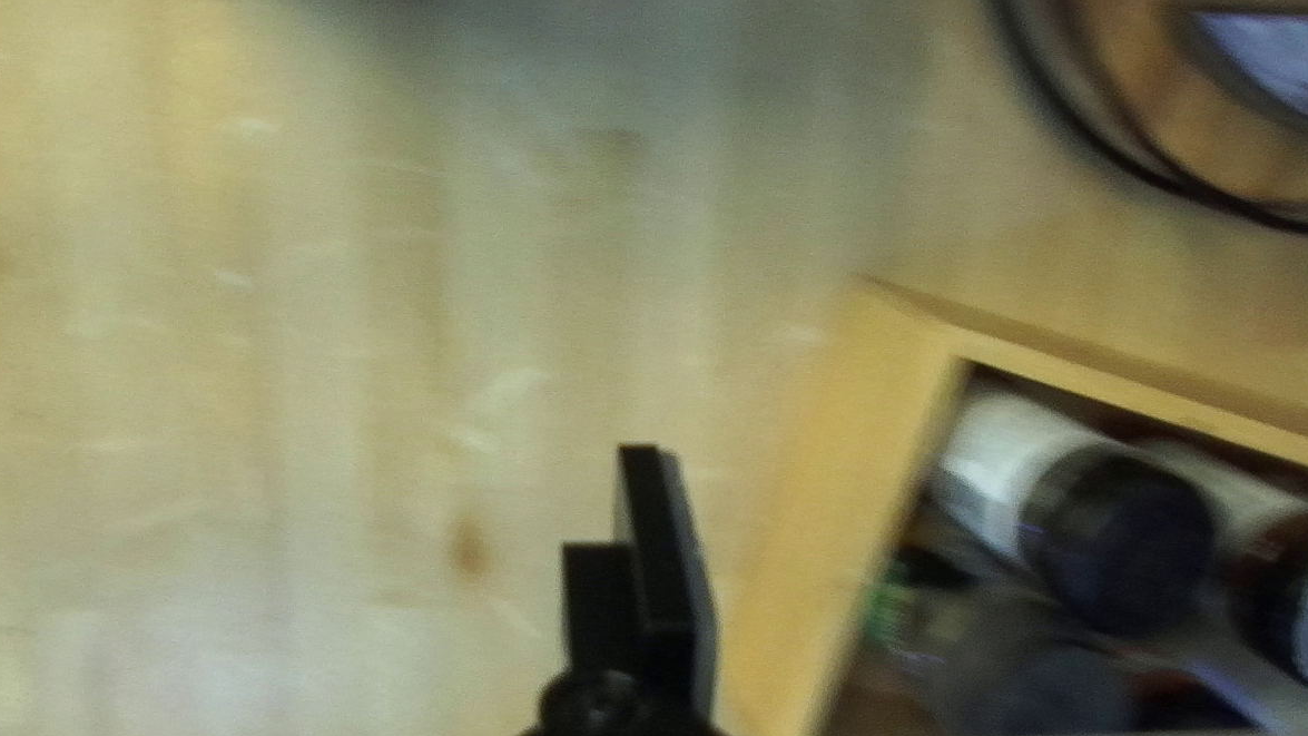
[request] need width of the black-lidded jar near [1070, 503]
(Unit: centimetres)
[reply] 4.1 centimetres
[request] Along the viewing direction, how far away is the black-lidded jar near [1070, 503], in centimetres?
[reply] 29.4 centimetres
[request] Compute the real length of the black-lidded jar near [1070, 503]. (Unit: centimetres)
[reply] 7.6 centimetres
